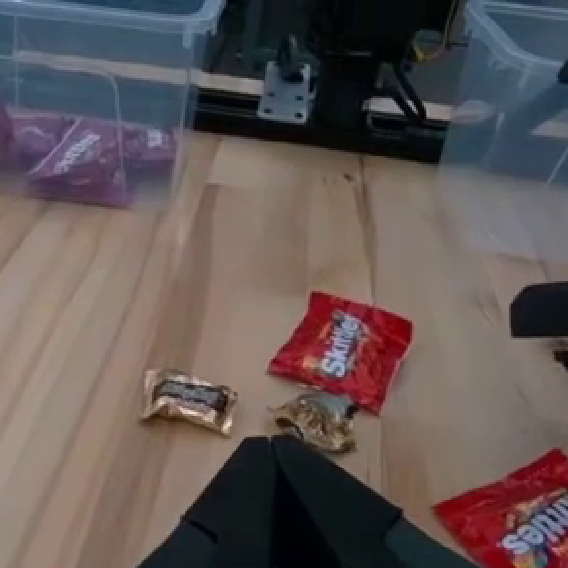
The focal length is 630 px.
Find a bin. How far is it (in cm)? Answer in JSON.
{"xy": [41, 84], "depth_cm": 45.2}
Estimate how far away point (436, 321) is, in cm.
43.0
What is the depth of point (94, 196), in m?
0.507
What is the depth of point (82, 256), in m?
0.455
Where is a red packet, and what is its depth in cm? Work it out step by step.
Pixel: (342, 354)
Endpoints: (294, 328), (396, 368)
Span in the image = sqrt((396 - 294)^2 + (368 - 328)^2) = 110 px
True span ≈ 6.7 cm
Depth = focal length * true span / span in the image = 630 * 6.7 / 110 = 38.4 cm
